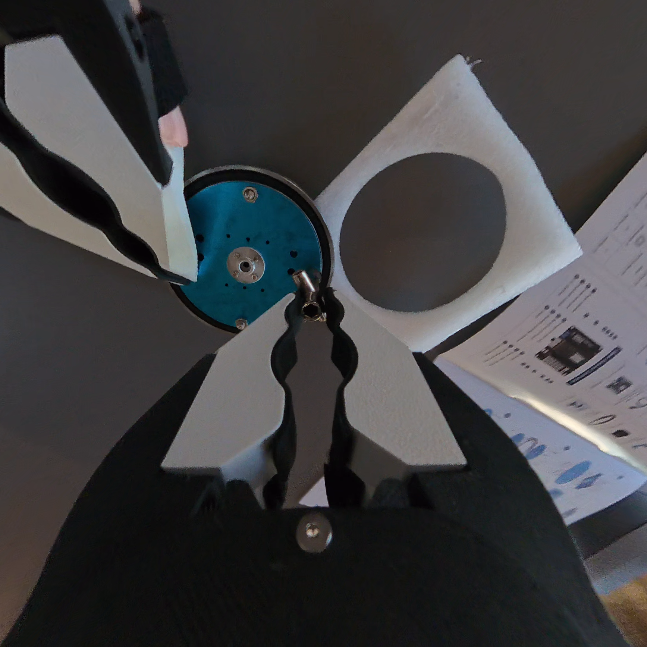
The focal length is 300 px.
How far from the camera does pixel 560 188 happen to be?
6.83 inches

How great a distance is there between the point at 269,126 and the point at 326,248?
0.068m

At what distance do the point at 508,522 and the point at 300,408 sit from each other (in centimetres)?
20.1

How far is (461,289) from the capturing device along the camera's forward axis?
200 mm

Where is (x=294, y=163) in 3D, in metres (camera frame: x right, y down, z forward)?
(-0.016, -0.086, 0.161)

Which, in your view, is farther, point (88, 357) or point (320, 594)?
point (88, 357)

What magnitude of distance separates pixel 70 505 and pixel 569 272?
1.526 ft

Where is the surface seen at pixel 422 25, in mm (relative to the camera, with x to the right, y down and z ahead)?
(45, -136, 137)

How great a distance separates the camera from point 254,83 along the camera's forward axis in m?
0.143

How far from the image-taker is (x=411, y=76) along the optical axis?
145mm

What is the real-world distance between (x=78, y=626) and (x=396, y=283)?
18.7 centimetres

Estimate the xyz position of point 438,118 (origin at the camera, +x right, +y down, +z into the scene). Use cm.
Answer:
(5.4, -9.7, 14.1)

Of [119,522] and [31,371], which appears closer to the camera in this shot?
[119,522]

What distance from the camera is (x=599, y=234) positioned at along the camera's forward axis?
179 mm

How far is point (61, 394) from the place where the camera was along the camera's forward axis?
0.229m

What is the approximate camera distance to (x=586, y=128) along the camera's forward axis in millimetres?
160

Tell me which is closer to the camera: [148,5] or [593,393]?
[148,5]

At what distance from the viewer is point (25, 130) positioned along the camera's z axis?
3.24 inches

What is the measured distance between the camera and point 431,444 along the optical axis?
69 mm

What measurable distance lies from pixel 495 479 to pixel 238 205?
0.147 meters

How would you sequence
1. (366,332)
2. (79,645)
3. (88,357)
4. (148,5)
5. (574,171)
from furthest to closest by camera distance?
(88,357), (574,171), (148,5), (366,332), (79,645)

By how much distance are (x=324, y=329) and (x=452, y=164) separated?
0.404 ft

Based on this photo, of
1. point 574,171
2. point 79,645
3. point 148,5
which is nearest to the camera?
point 79,645
